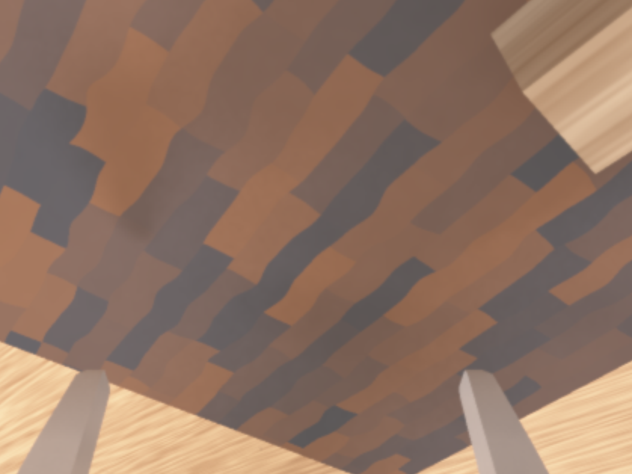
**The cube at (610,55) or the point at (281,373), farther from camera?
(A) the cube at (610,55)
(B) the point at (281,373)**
(B) the point at (281,373)

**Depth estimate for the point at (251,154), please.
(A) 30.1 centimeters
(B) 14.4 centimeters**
(B) 14.4 centimeters

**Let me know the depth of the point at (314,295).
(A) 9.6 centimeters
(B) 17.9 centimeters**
(B) 17.9 centimeters

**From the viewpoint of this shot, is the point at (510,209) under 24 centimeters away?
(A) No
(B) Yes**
(B) Yes

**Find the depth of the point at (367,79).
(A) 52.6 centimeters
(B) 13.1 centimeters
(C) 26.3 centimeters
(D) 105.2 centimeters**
(B) 13.1 centimeters

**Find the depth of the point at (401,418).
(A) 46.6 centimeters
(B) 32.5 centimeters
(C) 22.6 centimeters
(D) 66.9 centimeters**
(C) 22.6 centimeters

